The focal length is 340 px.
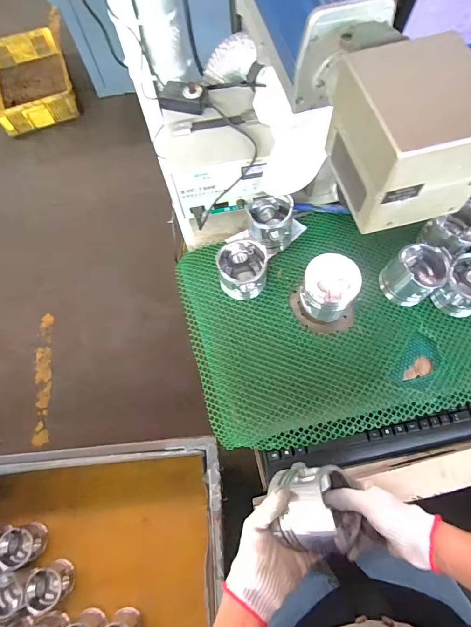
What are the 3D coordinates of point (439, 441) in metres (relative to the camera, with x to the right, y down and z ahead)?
(0.385, 0.241, 0.646)

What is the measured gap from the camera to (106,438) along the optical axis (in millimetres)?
1505

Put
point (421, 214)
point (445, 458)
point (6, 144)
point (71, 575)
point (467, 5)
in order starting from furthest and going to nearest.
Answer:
1. point (6, 144)
2. point (71, 575)
3. point (445, 458)
4. point (467, 5)
5. point (421, 214)

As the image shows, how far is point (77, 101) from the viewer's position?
73.44 inches

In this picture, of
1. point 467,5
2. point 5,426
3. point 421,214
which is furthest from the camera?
point 5,426

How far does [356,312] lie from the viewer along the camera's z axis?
0.644 metres

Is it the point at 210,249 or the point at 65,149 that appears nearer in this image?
the point at 210,249

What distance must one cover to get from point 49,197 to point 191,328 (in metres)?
1.545

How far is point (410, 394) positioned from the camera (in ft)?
1.946

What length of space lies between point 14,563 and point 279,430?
80.5 cm

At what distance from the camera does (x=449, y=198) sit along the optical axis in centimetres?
30.2

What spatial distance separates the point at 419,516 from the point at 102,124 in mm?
2121

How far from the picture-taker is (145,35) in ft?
2.060

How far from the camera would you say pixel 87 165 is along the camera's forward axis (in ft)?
6.050

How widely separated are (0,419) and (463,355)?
1736 millimetres

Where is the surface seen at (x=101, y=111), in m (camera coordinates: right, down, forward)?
(-0.710, -1.073, 1.816)

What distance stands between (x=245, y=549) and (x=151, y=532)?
0.691 metres

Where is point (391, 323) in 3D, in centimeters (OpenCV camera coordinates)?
(28.6, 1.8, 63.0)

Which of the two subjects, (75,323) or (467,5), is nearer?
(467,5)

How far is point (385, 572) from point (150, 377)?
4.149ft

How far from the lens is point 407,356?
0.607 meters

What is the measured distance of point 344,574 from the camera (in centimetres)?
42.7

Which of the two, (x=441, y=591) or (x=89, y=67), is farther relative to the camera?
(x=89, y=67)
